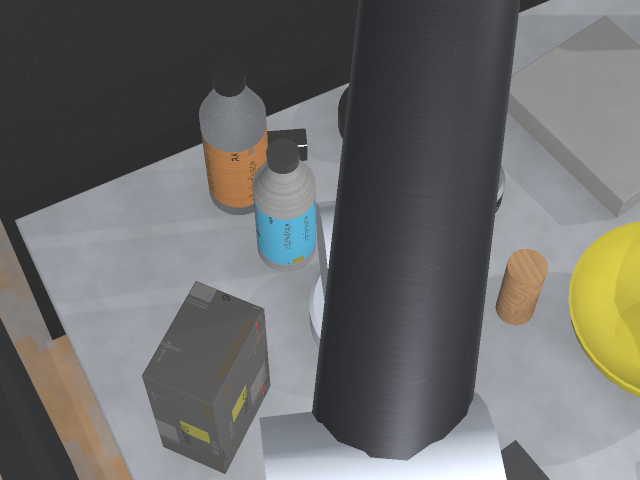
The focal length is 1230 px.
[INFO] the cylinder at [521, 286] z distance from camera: 1.138 m
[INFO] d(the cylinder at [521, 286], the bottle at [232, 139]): 0.302 m
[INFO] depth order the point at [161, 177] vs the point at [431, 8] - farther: The point at [161, 177]
